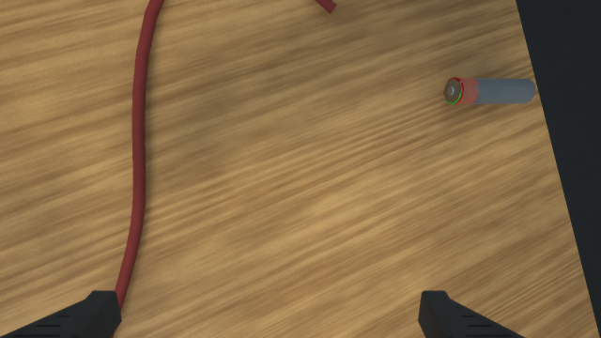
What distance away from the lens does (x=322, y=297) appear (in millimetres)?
178

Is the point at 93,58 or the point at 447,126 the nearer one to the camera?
the point at 93,58

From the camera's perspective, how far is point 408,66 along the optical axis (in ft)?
0.602

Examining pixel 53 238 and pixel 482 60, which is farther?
pixel 482 60

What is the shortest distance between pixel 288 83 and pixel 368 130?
50 millimetres

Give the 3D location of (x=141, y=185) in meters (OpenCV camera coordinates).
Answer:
(-0.071, 0.007, 0.148)

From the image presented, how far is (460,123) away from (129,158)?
0.178m

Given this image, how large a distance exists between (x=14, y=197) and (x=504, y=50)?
0.263m

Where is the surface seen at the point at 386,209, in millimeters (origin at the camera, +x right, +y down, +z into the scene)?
(48, 23, 185)

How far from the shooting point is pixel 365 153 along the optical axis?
0.180 meters

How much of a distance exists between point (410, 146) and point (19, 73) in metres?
0.187

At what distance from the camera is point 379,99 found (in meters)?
0.180

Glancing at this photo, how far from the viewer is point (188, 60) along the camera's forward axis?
0.508 ft

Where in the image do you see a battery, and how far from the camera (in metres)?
[488, 91], 0.180 metres

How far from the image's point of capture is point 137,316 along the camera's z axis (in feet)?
0.511

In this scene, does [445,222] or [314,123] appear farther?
[445,222]

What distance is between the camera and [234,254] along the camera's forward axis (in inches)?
6.51

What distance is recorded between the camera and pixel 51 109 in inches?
5.61
